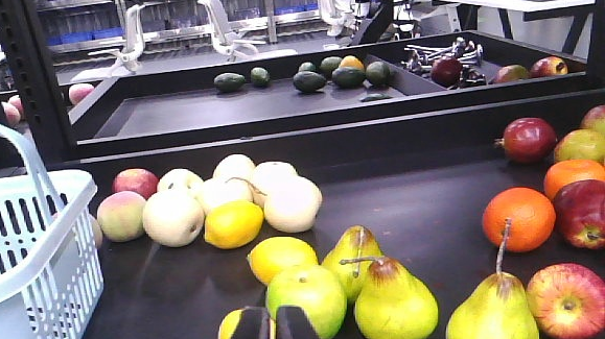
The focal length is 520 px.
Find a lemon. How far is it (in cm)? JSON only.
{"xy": [232, 226], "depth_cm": 69.8}
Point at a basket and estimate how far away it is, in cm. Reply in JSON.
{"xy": [21, 280], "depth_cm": 41.3}
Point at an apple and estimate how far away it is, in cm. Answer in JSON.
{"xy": [564, 292], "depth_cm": 46.6}
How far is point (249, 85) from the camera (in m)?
1.701
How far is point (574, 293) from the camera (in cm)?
46.3
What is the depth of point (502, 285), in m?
0.441
